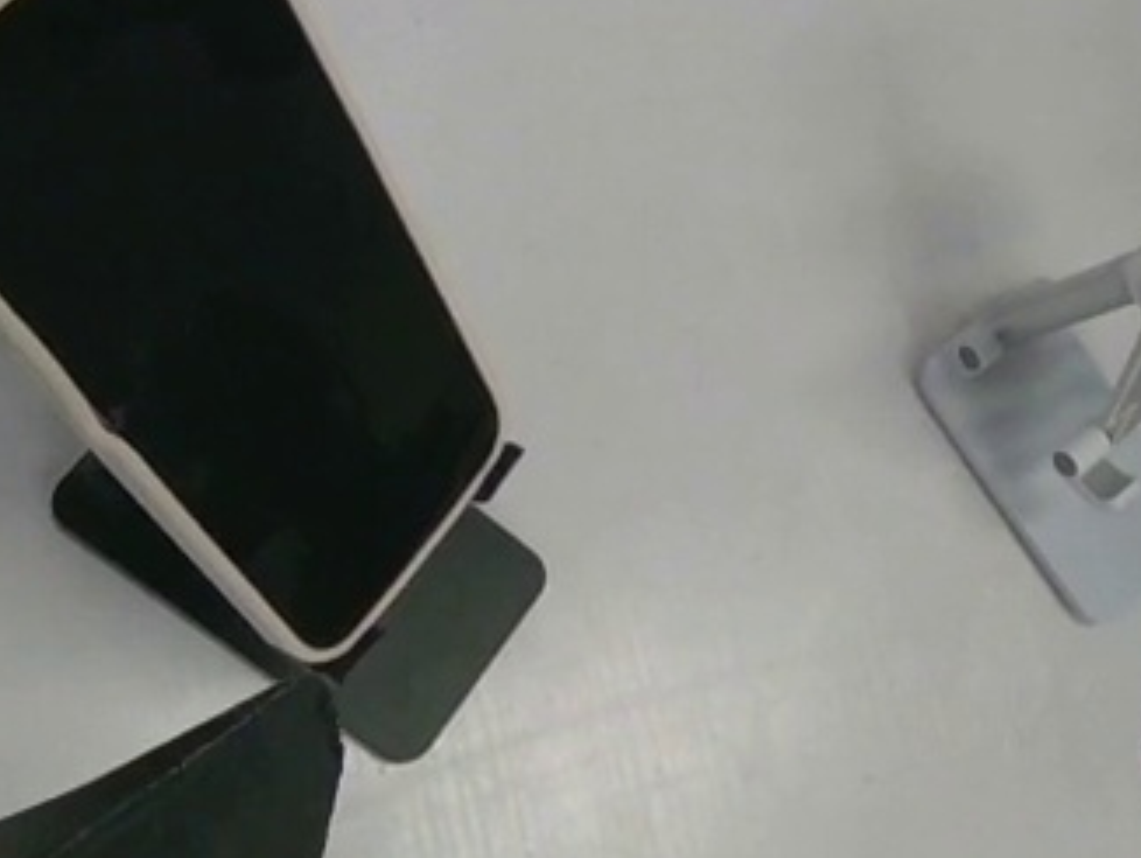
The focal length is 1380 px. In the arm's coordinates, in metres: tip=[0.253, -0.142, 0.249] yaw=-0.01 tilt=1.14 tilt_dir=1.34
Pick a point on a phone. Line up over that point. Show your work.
Phone: at (103, 131)
Spot straight below the gripper: (361, 790)
Error right in the picture ≈ -0.072 m
Error up in the picture ≈ 0.091 m
Picture right, in the arm's axes = (cos(yaw), sin(yaw)) = (cos(-0.01), sin(-0.01)) = (1.000, -0.010)
Picture up, in the arm's axes = (-sin(yaw), cos(yaw)) = (0.010, 1.000)
Move = error right * picture right + error up * picture up = -0.072 * (1.000, -0.010) + 0.091 * (0.010, 1.000) = (-0.071, 0.092) m
New position = tip + move = (0.253, -0.142) + (-0.071, 0.092) = (0.182, -0.050) m
Length of the move = sqrt((-0.071)^2 + 0.092^2) = 0.116 m
Lined up before moving (within 0.02 m)? 0.116 >= 0.02, so no
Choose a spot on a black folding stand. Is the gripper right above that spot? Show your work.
Black folding stand: at (414, 670)
Spot straight below the gripper: (361, 790)
Error right in the picture ≈ 0.011 m
Error up in the picture ≈ 0.032 m
Picture right, in the arm's axes = (cos(yaw), sin(yaw)) = (cos(-0.01), sin(-0.01)) = (1.000, -0.010)
Picture up, in the arm's axes = (-sin(yaw), cos(yaw)) = (0.010, 1.000)
Move = error right * picture right + error up * picture up = 0.011 * (1.000, -0.010) + 0.032 * (0.010, 1.000) = (0.011, 0.032) m
New position = tip + move = (0.253, -0.142) + (0.011, 0.032) = (0.264, -0.110) m
Length of the move = sqrt(0.011^2 + 0.032^2) = 0.034 m
Lined up (within 0.02 m)? 0.034 >= 0.02, so no
